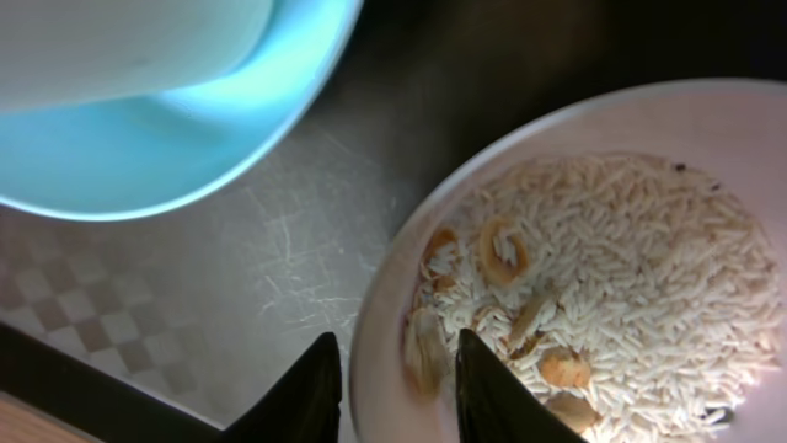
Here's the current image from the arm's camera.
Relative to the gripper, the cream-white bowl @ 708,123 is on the right.
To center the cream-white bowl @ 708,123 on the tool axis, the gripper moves 74 millimetres to the right and 53 millimetres up.
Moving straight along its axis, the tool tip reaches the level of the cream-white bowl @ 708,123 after 21 millimetres.
